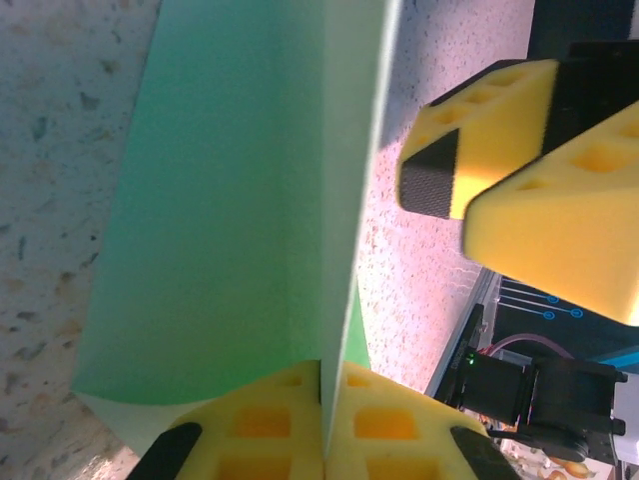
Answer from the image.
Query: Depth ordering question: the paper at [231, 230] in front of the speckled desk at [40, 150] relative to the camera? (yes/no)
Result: no
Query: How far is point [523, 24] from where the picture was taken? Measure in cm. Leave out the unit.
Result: 41.3
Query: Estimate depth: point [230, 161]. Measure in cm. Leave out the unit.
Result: 8.8
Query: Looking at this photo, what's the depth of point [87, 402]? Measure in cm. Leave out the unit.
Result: 7.4
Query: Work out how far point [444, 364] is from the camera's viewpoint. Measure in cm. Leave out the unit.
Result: 39.5
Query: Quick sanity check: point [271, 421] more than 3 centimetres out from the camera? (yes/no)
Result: yes
